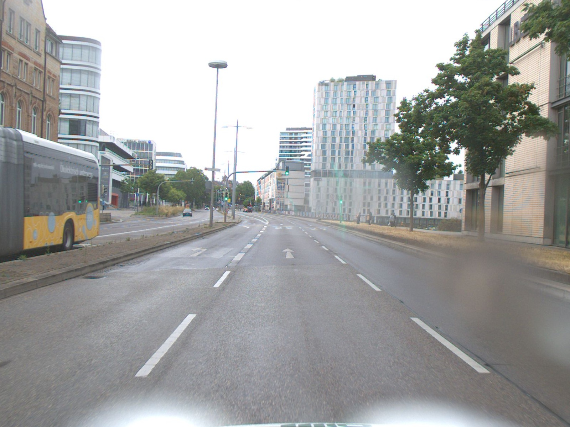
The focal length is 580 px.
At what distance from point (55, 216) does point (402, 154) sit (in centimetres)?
3317

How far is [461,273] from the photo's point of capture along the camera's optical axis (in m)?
15.0

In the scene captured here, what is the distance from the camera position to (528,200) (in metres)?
34.5

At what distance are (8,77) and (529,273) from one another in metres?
41.4

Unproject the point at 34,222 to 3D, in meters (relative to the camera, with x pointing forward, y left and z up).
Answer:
(15.98, 6.90, -0.24)

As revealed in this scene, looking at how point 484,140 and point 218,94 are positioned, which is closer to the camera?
point 484,140

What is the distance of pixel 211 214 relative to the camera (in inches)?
1756

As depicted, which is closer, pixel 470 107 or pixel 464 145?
pixel 470 107

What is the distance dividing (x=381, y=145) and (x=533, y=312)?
1387 inches

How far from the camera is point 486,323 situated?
8.26 meters

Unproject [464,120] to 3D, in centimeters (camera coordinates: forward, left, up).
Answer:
(2669, -840, 413)

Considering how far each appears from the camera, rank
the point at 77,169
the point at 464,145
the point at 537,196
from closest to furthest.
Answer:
the point at 77,169, the point at 464,145, the point at 537,196

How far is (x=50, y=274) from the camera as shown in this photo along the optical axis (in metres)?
11.9

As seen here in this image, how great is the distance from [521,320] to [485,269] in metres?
6.55

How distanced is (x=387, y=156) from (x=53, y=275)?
3492 cm

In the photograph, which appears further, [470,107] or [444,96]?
[444,96]

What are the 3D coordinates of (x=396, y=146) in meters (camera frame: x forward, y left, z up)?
(42.29, -8.26, 4.70)

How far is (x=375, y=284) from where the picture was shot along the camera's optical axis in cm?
1268

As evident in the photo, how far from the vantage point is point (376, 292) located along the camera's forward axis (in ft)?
36.9

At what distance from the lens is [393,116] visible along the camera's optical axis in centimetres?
4363

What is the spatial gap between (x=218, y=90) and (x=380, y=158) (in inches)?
531

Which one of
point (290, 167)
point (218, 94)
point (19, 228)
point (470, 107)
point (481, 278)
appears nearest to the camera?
point (481, 278)

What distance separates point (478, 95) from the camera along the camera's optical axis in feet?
82.1
